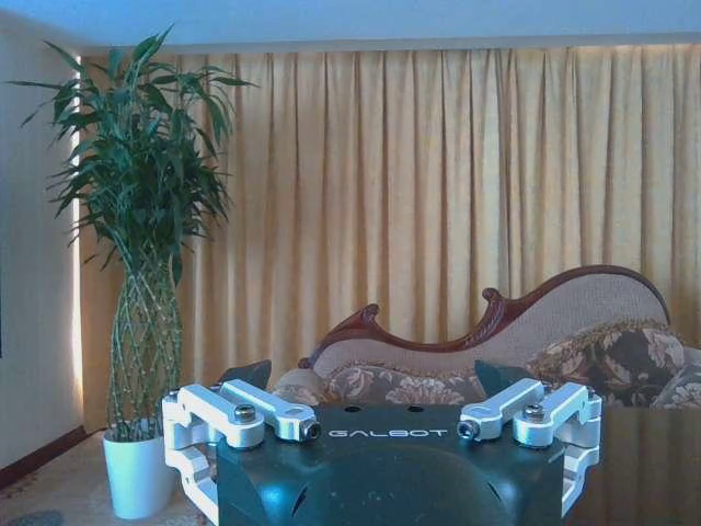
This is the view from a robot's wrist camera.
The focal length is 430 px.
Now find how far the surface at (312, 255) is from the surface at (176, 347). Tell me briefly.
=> Best guess: 3.0 feet.
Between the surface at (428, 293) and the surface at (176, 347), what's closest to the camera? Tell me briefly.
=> the surface at (176, 347)
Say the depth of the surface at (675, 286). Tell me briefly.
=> 8.2 feet, roughly.
